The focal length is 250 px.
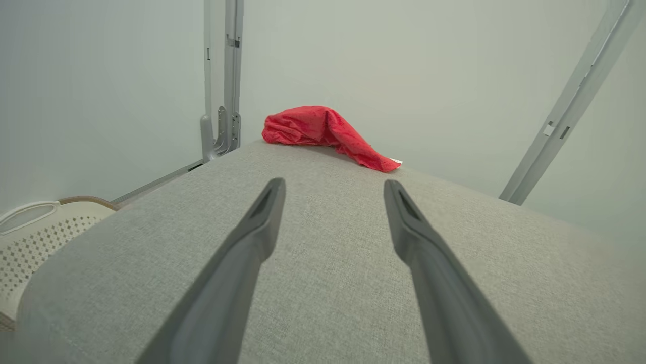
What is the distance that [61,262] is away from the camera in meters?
0.23

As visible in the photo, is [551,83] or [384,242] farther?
[551,83]

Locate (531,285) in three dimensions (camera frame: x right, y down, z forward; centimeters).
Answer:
(23.9, 12.8, 27.1)

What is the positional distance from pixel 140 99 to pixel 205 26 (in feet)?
0.96

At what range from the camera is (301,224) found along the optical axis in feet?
0.97

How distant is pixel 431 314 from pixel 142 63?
2.525 ft

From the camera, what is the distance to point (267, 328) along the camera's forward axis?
0.20 metres

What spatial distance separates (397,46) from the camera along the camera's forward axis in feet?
2.26

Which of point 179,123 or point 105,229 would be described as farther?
point 179,123

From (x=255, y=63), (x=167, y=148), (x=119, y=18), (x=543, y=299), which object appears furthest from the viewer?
(x=255, y=63)

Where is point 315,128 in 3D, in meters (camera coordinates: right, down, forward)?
(-0.012, -0.086, 0.462)

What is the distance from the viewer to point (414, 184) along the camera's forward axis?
0.44m

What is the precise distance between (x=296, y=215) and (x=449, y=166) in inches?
24.72

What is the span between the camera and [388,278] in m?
0.25

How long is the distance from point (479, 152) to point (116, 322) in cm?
84.2

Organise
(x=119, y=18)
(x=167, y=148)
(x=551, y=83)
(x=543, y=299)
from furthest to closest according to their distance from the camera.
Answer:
(x=167, y=148) → (x=551, y=83) → (x=119, y=18) → (x=543, y=299)

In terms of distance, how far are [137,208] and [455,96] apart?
2.500ft

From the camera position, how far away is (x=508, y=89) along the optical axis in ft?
2.08

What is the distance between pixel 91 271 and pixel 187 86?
655mm

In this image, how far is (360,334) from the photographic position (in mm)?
203

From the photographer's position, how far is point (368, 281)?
0.24 metres

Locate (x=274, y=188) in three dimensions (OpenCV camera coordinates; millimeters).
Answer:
(-19, 6, 97)

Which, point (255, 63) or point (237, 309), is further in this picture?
point (255, 63)
